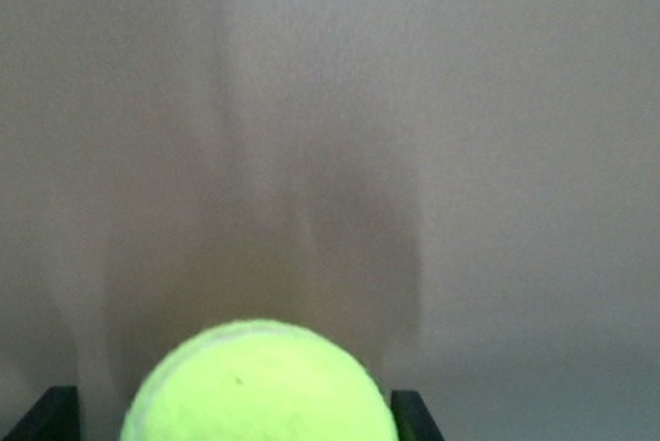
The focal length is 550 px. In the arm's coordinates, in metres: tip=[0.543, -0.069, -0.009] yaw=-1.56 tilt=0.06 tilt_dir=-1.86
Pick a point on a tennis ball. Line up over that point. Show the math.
Tennis ball: pixel (261, 430)
Where the gripper would land: (239, 404)
Gap right in the picture ≈ 0.005 m
Gap up in the picture ≈ 0.011 m (as if seen from straight overhead; perspective puts the point's pixel below the landing spot)
Picture right, in the arm's axes = (cos(yaw), sin(yaw)) = (cos(-1.56), sin(-1.56)) = (0.011, -1.000)
Picture up, in the arm's axes = (-sin(yaw), cos(yaw)) = (1.000, 0.011)
Move = gap right * picture right + gap up * picture up = 0.005 * (0.011, -1.000) + 0.011 * (1.000, 0.011) = (0.011, -0.005) m
Target = tip + move = (0.543, -0.069) + (0.011, -0.005) = (0.554, -0.074) m
Length of the move = sqrt(0.011^2 + (-0.005)^2) = 0.012 m
Lined up already (within 0.02 m)? 0.012 < 0.02, so yes
